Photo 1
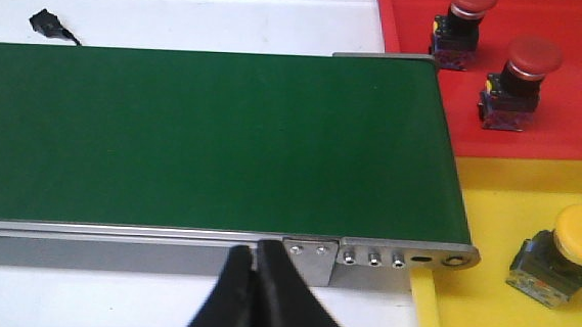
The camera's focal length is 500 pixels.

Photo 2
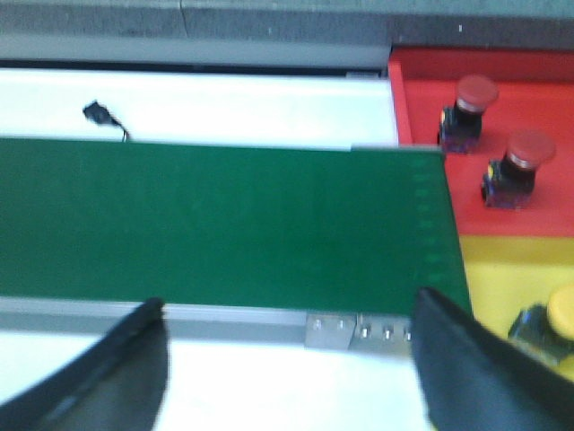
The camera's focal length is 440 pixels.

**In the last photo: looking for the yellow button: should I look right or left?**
right

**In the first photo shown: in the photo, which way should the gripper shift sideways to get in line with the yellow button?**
right

